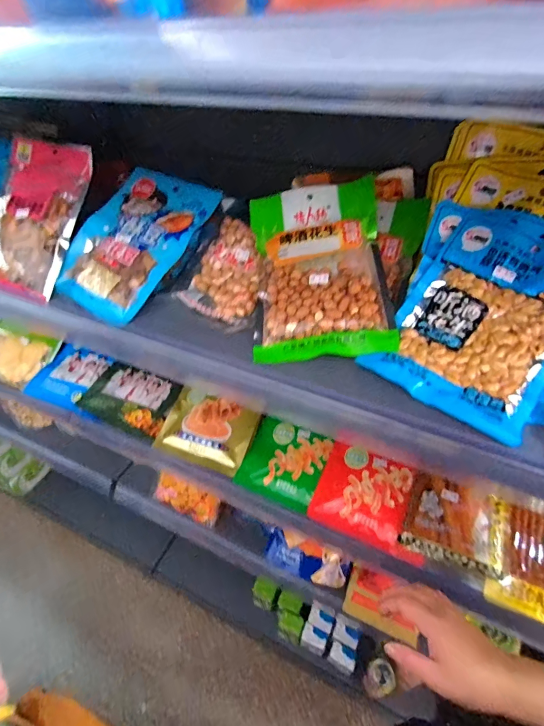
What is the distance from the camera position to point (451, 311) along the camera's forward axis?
386 millimetres

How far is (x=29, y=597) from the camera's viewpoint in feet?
3.841

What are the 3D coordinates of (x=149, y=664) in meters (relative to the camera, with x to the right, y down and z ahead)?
(-0.380, 0.933, 1.120)

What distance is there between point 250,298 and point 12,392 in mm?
642

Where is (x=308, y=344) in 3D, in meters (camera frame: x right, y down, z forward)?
(0.041, -0.020, 0.399)

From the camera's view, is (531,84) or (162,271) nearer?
(531,84)

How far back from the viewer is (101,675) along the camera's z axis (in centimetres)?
109.0

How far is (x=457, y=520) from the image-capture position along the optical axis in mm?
490

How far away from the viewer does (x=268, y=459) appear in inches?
23.69

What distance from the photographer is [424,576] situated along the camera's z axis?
0.473 metres

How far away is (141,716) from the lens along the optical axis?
1.015 meters

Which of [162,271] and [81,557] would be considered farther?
[81,557]

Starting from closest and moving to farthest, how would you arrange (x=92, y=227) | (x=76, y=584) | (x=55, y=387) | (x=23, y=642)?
(x=92, y=227) < (x=55, y=387) < (x=23, y=642) < (x=76, y=584)

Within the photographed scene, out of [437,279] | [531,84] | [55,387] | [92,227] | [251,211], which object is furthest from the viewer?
[55,387]

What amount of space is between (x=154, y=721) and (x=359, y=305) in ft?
4.249

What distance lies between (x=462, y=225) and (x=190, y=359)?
34.8cm

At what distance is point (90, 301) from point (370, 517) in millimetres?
491

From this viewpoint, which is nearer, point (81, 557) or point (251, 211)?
point (251, 211)

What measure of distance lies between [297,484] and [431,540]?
0.198 m

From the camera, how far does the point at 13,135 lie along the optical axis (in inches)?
21.89

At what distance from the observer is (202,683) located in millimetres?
1081

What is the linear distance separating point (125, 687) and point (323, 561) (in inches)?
34.01

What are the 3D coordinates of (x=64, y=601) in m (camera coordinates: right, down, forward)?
(-0.692, 0.795, 1.210)
